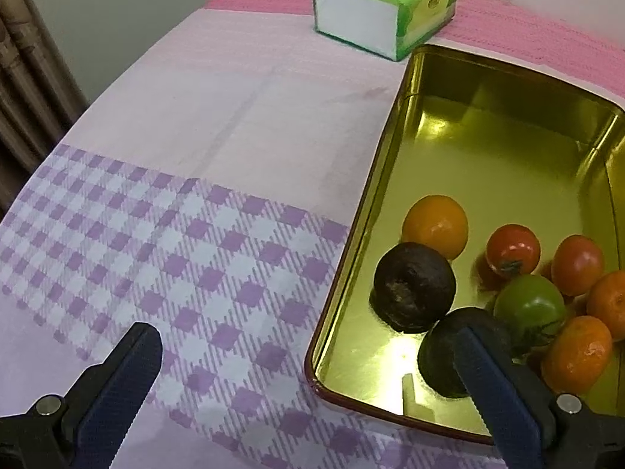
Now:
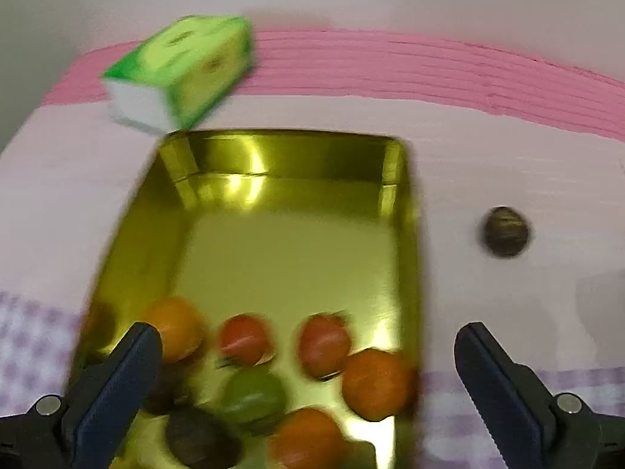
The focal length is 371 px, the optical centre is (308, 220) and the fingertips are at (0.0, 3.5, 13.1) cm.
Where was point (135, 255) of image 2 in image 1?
[385, 154]
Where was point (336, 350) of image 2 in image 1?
[594, 269]
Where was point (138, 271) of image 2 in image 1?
[387, 169]
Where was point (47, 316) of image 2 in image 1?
[243, 205]
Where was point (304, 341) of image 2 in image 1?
[565, 258]
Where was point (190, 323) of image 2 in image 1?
[464, 225]
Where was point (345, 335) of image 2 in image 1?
[600, 256]
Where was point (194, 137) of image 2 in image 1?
[443, 55]
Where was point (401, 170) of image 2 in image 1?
[613, 135]
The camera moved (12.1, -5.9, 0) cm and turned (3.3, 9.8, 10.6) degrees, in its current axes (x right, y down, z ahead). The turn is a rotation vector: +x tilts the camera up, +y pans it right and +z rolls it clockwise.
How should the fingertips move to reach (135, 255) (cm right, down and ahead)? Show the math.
In image 1: (385, 154)
Lens distortion: too large to triangulate
Depth by eye ≈ 23.0 cm
Right of the camera ≈ -11.6 cm
Down from the camera ≈ 2.4 cm
Offset = (right, down, depth) − fingertips = (-11.6, 2.4, 23.0) − (0.0, 3.5, 13.1) = (-11.6, -1.1, 9.9) cm
Between the fingers? no
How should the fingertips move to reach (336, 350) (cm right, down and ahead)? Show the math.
In image 1: (594, 269)
Lens distortion: too large to triangulate
Depth by eye ≈ 19.0 cm
Right of the camera ≈ 1.5 cm
Down from the camera ≈ 6.9 cm
Offset = (right, down, depth) − fingertips = (1.5, 6.9, 19.0) − (0.0, 3.5, 13.1) = (1.5, 3.4, 5.9) cm
Between the fingers? no
